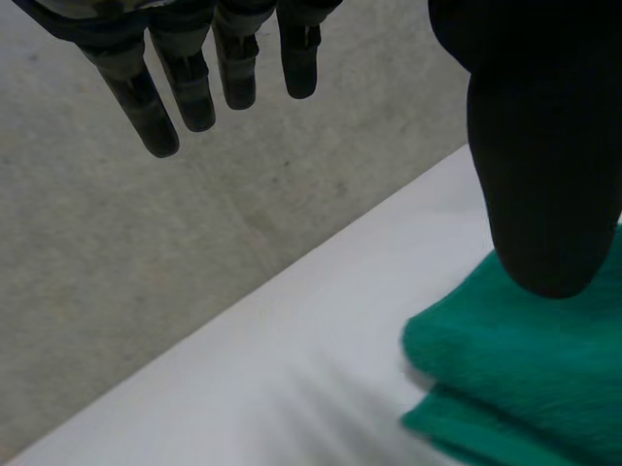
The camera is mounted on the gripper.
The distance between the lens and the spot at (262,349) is 455 mm.
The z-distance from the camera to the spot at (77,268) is 589 mm.
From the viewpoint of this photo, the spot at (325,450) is 266 mm away.
